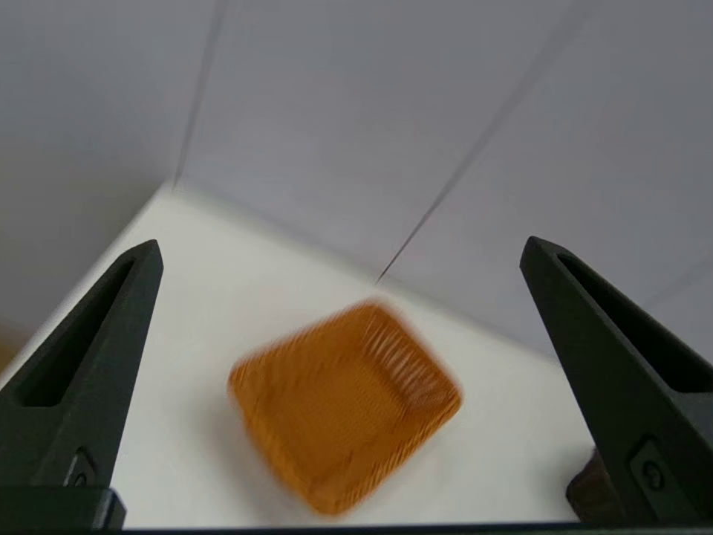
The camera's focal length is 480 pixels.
Q1. What's the orange basket at (344, 405)'s width?
A1. Approximately 203 mm.

Q2. How far does the camera sit from the dark brown basket at (588, 494)?
A2. Approximately 695 mm.

